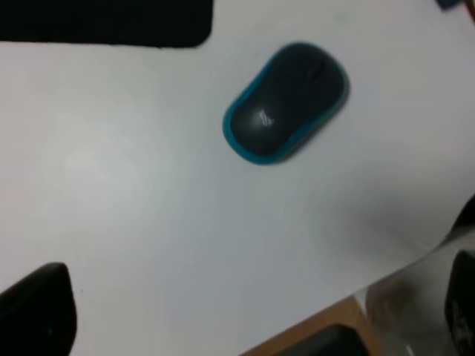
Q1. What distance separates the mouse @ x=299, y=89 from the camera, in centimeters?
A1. 30.7 centimeters from the camera.

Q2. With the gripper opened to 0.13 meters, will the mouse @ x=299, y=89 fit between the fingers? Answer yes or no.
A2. yes

